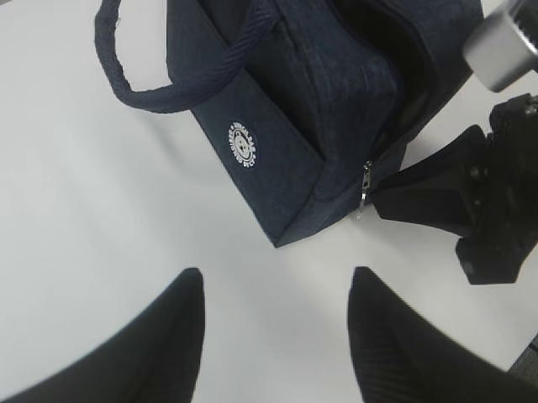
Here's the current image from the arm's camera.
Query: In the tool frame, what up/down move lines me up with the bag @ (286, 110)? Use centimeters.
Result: It's 4 centimeters up.
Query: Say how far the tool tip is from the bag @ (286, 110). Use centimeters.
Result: Close to 12 centimeters.
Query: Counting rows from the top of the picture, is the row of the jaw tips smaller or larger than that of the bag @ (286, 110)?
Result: The row number is larger for the jaw tips.
